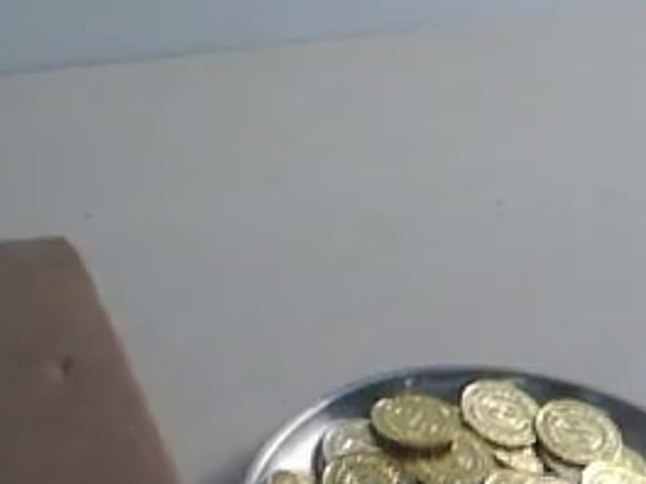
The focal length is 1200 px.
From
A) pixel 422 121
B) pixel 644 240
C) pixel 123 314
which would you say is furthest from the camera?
pixel 422 121

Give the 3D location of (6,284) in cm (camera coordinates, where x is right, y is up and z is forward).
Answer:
(-8.6, -1.2, 33.8)

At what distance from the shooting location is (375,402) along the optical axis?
1.519ft

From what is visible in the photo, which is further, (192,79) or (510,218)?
(192,79)

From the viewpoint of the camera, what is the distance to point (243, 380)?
19.22 inches

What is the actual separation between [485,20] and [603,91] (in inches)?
4.80

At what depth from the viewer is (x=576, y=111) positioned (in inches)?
30.10

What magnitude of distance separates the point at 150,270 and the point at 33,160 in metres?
0.113

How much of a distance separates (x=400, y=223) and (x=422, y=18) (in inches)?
10.97

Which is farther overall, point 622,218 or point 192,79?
point 192,79

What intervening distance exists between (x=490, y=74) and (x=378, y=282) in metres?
0.283

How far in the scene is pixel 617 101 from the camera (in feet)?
2.576

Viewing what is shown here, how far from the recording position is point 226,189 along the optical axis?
623 millimetres

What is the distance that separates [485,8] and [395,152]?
0.238m

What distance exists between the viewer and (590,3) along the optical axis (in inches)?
36.56

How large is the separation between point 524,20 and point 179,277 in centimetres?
44.8

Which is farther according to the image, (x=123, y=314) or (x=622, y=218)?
(x=622, y=218)

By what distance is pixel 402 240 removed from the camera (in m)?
0.598

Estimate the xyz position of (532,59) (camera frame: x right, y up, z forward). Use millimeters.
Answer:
(145, 127, 829)

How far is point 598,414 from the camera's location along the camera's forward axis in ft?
1.569

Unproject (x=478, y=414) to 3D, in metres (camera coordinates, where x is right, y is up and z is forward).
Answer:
(0.061, -0.068, 0.466)

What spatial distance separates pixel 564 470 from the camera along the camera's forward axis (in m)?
0.452

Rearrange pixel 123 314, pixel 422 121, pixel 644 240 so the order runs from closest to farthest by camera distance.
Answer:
pixel 123 314 < pixel 644 240 < pixel 422 121
